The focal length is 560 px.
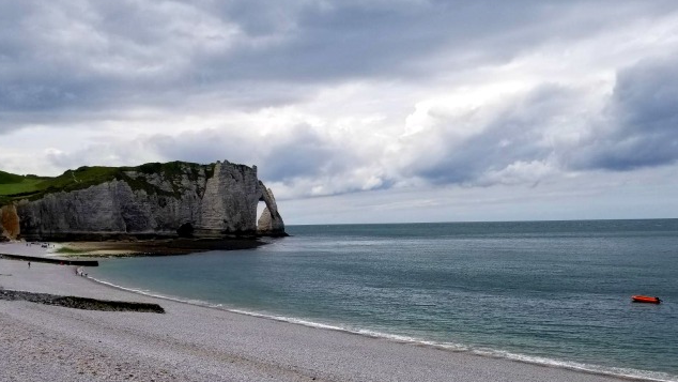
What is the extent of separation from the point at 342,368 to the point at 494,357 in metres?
7.61

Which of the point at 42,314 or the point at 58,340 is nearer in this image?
the point at 58,340

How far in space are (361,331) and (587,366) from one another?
11.8 metres

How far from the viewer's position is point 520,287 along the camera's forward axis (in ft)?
166

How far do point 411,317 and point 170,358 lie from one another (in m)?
18.8

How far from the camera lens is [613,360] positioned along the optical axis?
24642mm

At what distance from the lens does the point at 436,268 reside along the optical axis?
237 ft

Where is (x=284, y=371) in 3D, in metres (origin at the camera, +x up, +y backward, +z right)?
(-6.30, -19.70, -1.87)

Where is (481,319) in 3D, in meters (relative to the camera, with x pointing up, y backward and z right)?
(-7.92, -34.48, 8.80)

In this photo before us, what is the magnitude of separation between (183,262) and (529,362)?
60784 millimetres

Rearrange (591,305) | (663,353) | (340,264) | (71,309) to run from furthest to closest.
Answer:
(340,264), (591,305), (71,309), (663,353)

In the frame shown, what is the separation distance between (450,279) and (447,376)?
124ft

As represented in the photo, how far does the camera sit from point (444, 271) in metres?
67.3

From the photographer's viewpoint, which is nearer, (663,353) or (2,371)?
(2,371)

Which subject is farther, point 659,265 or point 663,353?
point 659,265

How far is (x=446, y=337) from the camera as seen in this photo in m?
29.3

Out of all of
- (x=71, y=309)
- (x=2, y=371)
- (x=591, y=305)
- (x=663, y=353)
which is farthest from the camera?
(x=591, y=305)

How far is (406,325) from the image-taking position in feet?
107

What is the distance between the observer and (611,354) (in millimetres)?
25650

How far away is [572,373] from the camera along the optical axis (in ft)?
71.4

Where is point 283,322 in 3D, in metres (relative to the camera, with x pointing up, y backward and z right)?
(-7.70, -33.01, -3.21)

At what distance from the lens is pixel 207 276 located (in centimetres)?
6046

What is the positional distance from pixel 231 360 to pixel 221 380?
12.5ft
